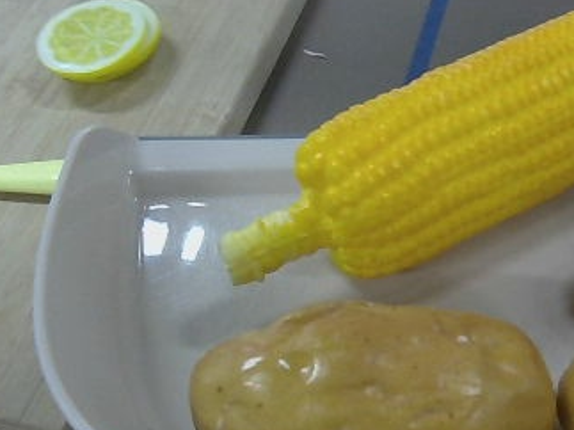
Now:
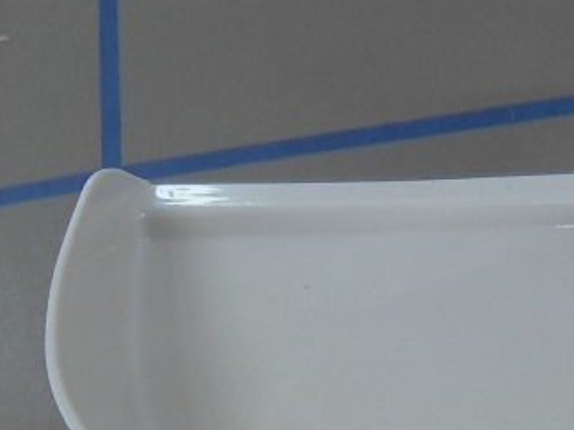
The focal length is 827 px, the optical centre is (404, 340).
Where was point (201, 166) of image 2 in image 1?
hidden
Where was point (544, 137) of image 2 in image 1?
out of view
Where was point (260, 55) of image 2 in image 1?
hidden
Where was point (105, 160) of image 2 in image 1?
hidden
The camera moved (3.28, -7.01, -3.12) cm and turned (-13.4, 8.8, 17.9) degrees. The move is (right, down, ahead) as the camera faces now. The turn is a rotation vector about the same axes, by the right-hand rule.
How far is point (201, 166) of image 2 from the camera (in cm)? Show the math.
Match in image 1: hidden, so can't triangulate
Estimated depth: about 40.0 cm
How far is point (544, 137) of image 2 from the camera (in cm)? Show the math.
Match in image 1: out of view, so can't triangulate
Estimated depth: about 38.9 cm
